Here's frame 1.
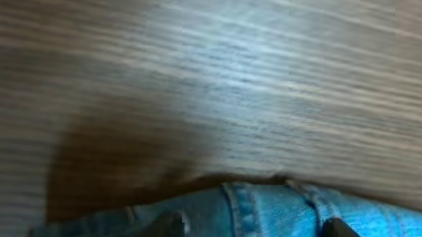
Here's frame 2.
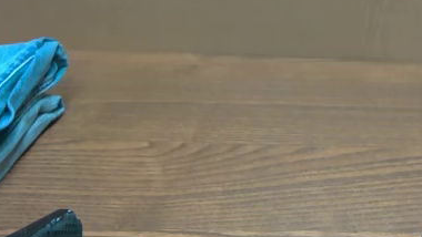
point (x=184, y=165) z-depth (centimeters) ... 37.7
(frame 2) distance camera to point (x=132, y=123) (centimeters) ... 44.2
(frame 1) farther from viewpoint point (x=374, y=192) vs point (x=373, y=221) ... point (x=374, y=192)
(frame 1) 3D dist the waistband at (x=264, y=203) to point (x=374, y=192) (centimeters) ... 8.4
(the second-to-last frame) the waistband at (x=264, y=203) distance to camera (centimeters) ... 14.5
